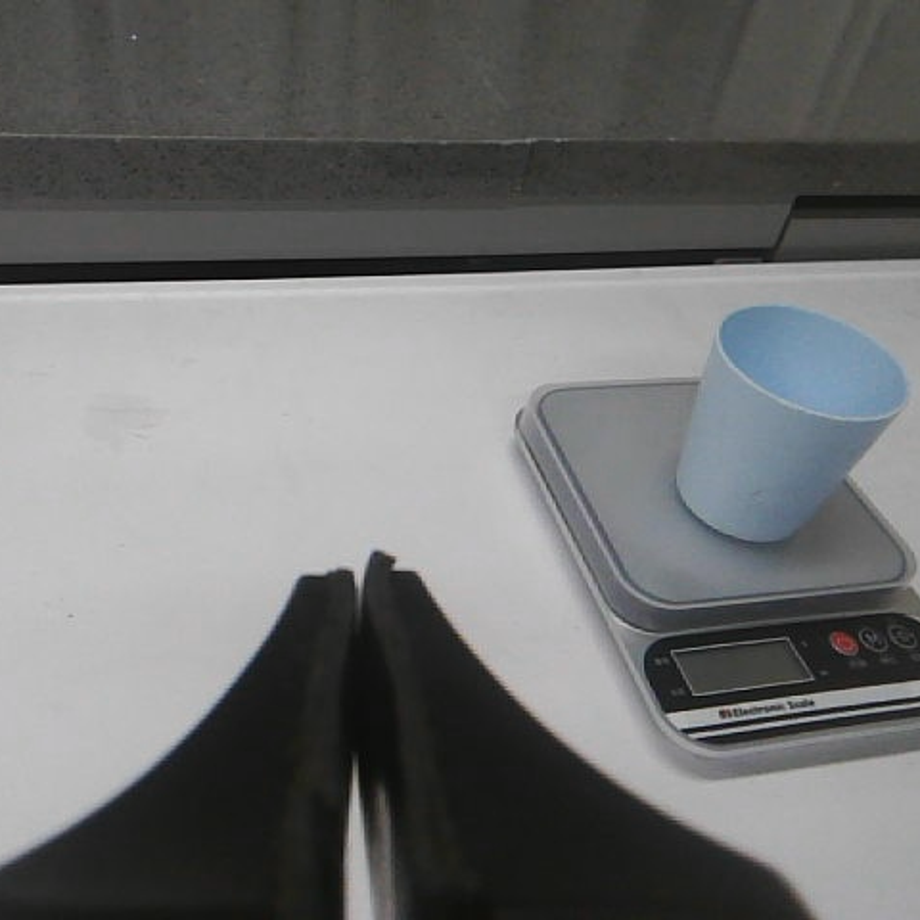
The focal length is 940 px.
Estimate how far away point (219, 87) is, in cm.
56.9
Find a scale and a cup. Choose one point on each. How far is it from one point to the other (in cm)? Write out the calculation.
Scale: at (800, 641), depth ≈ 39.7 cm
Cup: at (773, 372), depth ≈ 41.2 cm
Gap across the image ≈ 11.2 cm
Depth gap = 41.2 - 39.7 = 1.5 cm
Straight-line distance = √(gap across the image² + depth gap²) = √(11.2² + 1.5²) = 11.3 cm
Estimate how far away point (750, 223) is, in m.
0.648
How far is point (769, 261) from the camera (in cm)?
68.2
